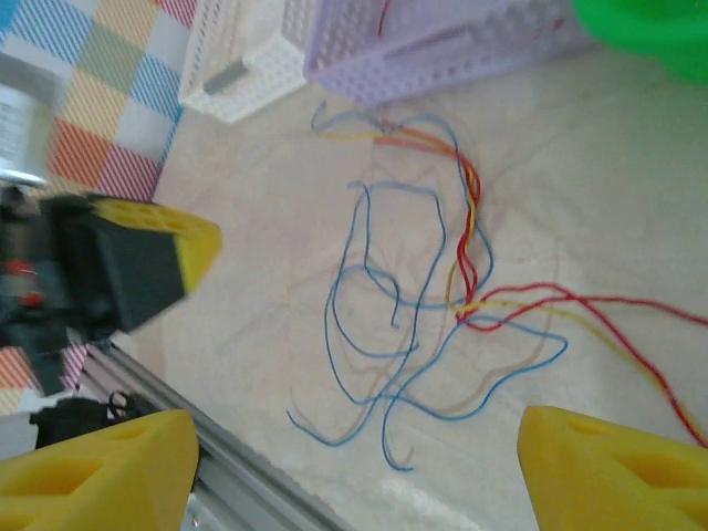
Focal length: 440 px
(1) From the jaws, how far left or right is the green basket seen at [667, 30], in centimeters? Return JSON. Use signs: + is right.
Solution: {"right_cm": 14.4}
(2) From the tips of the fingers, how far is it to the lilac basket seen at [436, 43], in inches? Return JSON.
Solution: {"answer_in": 12.7}
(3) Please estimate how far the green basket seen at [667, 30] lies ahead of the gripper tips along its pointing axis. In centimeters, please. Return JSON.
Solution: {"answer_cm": 15.8}
